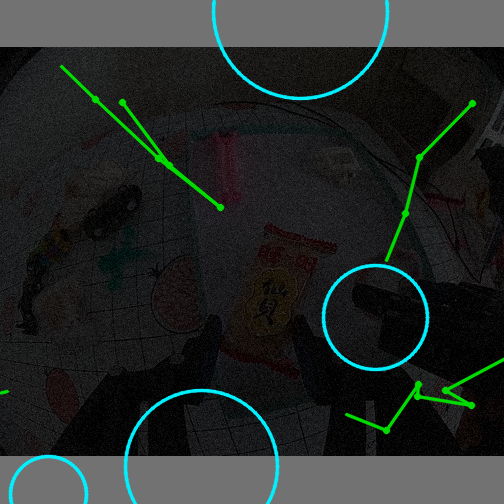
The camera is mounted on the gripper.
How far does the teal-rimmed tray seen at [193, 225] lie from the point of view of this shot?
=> 18.4 cm
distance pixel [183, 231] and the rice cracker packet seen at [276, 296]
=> 12.5 cm
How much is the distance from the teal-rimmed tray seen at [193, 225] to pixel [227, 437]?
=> 19.5 cm
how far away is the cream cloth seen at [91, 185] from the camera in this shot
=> 17.5 cm
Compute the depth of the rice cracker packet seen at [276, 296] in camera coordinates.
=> 11.5 cm
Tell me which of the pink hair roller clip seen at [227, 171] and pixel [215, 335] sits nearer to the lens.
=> pixel [215, 335]
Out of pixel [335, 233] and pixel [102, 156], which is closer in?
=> pixel [335, 233]
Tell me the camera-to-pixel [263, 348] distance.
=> 10.6 cm
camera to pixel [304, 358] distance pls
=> 8.4 cm
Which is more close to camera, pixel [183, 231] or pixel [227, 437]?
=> pixel [227, 437]
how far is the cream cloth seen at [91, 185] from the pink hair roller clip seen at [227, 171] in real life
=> 16.1 cm
